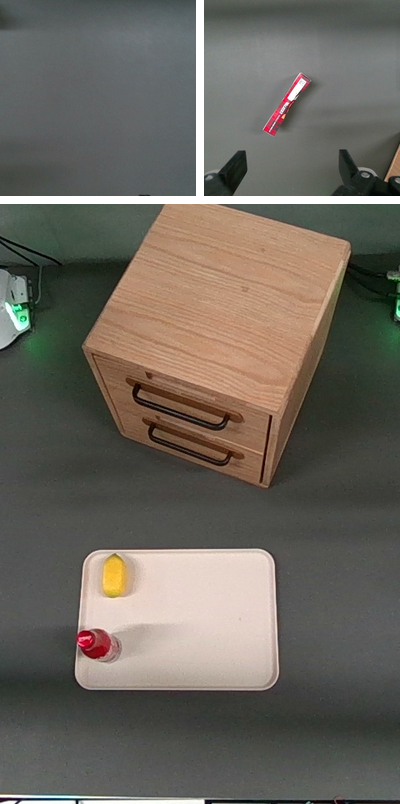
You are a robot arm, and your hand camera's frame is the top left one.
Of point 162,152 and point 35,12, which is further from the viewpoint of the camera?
point 162,152

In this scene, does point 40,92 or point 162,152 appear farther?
point 162,152

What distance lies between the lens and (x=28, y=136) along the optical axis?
554 millimetres

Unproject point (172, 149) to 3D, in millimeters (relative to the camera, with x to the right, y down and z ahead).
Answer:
(180, 126, 582)

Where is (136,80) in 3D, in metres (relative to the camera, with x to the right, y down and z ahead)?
(0.086, -0.038, 0.558)

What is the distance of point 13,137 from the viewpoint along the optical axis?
0.551 meters

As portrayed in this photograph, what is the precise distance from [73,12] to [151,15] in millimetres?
169

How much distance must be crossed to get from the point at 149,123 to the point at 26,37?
344 millimetres

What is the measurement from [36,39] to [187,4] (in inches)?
13.29

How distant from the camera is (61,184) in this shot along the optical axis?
0.572m

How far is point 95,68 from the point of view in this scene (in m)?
0.548

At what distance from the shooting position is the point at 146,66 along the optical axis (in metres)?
0.556

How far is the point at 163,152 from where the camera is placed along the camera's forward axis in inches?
22.87

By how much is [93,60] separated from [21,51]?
0.533 feet

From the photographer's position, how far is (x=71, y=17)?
1.751 ft

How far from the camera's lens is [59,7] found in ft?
1.738

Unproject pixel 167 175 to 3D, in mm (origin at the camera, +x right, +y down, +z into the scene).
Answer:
(170, 191, 587)

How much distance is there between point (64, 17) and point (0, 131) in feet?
0.985

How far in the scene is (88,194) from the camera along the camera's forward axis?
1.900ft

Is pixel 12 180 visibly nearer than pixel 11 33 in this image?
No

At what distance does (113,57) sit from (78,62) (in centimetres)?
7.9
